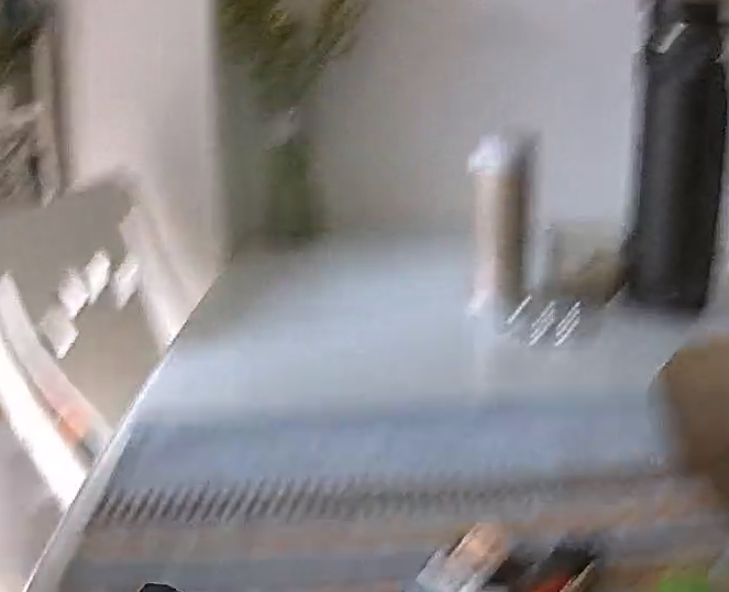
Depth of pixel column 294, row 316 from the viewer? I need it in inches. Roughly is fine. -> 31 in.
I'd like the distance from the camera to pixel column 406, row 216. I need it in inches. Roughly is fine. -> 45 in.
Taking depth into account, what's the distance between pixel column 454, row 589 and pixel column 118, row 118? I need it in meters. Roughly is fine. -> 0.85 m.
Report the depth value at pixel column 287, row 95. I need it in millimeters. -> 1032 mm.
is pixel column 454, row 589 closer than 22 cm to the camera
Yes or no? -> No.
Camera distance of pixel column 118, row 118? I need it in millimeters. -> 935 mm.
